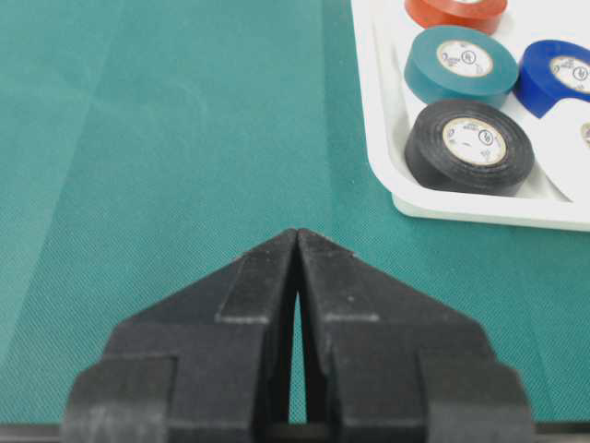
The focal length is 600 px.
Q1. what's the real distance the spot at 424,114 to the spot at 549,257
A1. about 4.1 inches

Q2. Distance between the spot at 387,169 and the spot at 502,17 please
A2. about 9.1 inches

Q3. how far away is the spot at 232,374 from the spot at 28,233
A3. about 9.3 inches

